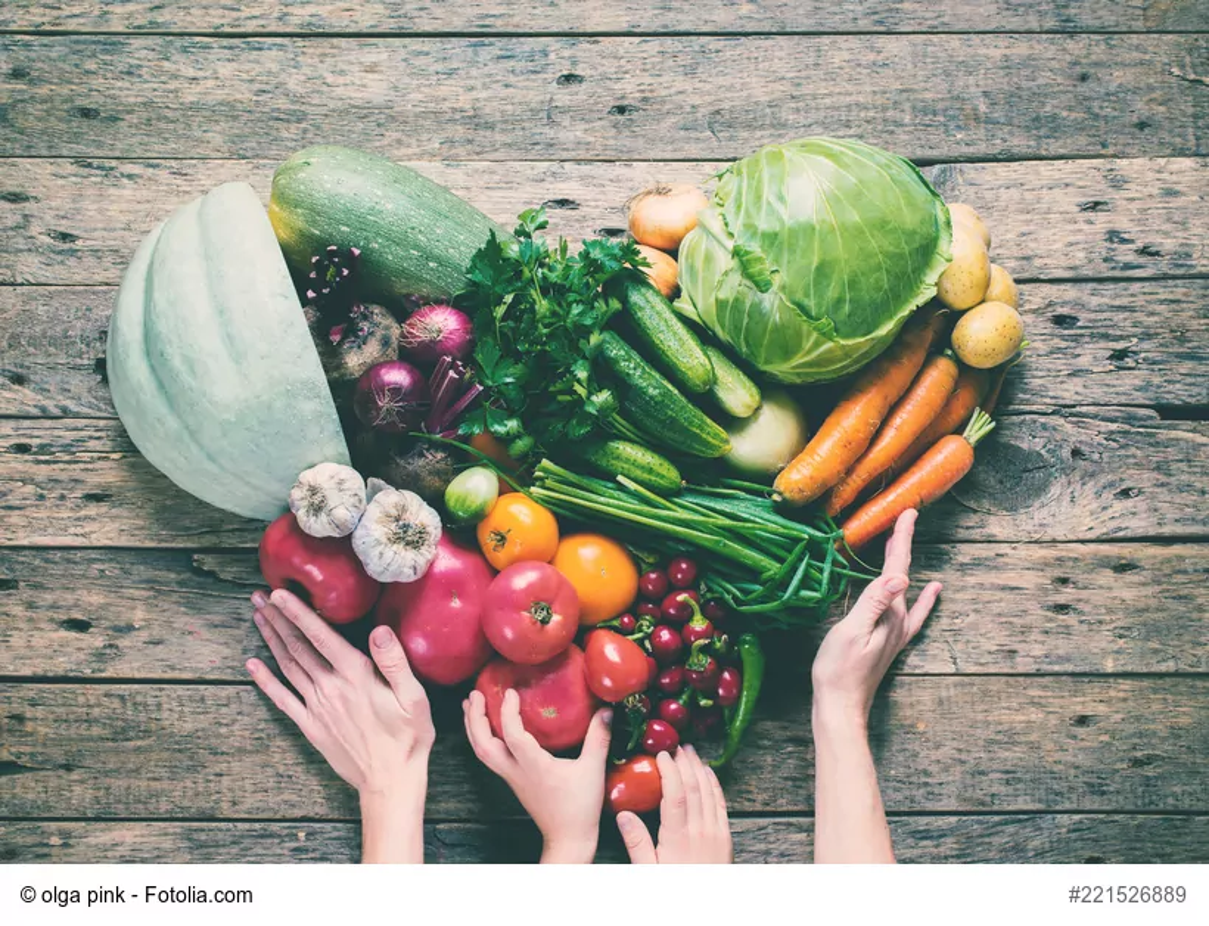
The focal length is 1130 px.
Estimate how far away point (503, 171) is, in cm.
94.0
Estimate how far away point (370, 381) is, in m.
0.822
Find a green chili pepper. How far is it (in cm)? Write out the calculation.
Position in the image: (745, 696)
Opposite edges: (724, 764), (757, 637)
Apparent size = √((757 − 724)² + (764 − 637)²) = 131 px
Actual size ≈ 10.2 cm
Depth = focal length × actual size ÷ apparent size = 1130 × 10.2 ÷ 131 = 88.0 cm
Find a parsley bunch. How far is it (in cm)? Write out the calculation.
Position in the image: (541, 335)
Opposite edges: (527, 456), (544, 211)
Apparent size = √((544 − 527)² + (456 − 211)²) = 246 px
Actual size ≈ 17.9 cm
Depth = focal length × actual size ÷ apparent size = 1130 × 17.9 ÷ 246 = 82.2 cm
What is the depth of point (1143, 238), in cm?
94.6
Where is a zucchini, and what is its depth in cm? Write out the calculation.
Position in the image: (378, 221)
Opposite edges: (274, 183), (507, 239)
Apparent size = √((507 − 274)² + (239 − 183)²) = 240 px
Actual size ≈ 18.3 cm
Depth = focal length × actual size ÷ apparent size = 1130 × 18.3 ÷ 240 = 86.2 cm
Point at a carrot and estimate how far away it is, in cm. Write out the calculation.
Position in the image: (858, 415)
Opposite edges: (789, 502), (939, 313)
Apparent size = √((939 − 789)² + (502 − 313)²) = 241 px
Actual size ≈ 18.6 cm
Depth = focal length × actual size ÷ apparent size = 1130 × 18.6 ÷ 241 = 87.2 cm
